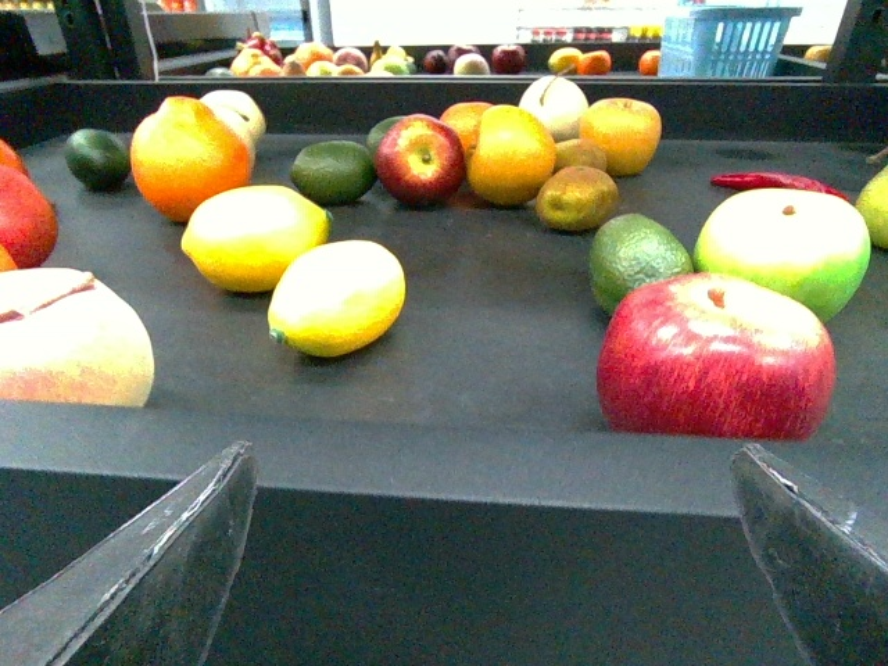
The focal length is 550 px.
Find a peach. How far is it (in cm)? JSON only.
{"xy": [70, 340], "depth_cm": 20.5}
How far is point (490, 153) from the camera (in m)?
0.49
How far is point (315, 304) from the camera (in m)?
0.28
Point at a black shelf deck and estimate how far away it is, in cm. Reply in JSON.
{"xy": [486, 376], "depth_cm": 29.1}
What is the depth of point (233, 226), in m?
0.34
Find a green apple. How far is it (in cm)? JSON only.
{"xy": [784, 249], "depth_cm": 27.9}
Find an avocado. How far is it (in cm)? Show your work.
Location: (638, 258)
Opposite edges: (590, 277), (672, 234)
Size in the image = sqrt((672 - 590)^2 + (277 - 234)^2) = 93 px
Real size: about 5.1 cm
Distance from the camera = focal length * real size / size in the image = 550 * 5.1 / 93 = 30.2 cm
